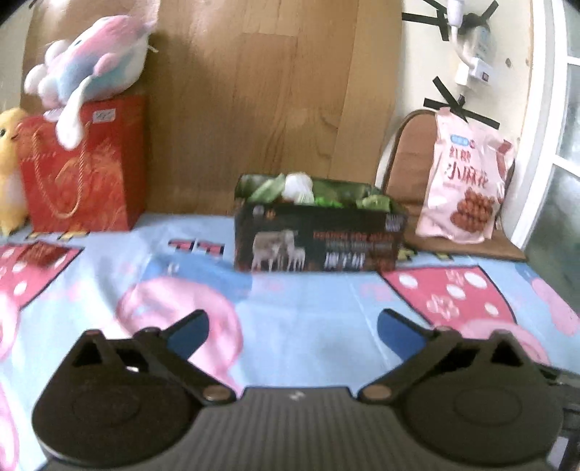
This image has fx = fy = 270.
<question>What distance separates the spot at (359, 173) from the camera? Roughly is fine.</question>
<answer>About 474 mm from the camera.</answer>
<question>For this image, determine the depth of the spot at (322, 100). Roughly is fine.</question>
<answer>I'd estimate 382 mm.</answer>
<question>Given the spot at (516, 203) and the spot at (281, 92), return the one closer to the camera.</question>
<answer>The nearer one is the spot at (281, 92).</answer>
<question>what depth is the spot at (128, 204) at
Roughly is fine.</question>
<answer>Close to 336 mm.</answer>
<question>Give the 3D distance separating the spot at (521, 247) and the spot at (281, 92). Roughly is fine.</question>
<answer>I'd say 639 mm.</answer>
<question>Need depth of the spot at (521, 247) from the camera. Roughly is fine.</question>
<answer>It's about 498 mm away.</answer>
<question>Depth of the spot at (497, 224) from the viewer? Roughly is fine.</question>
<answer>The depth is 549 mm.</answer>
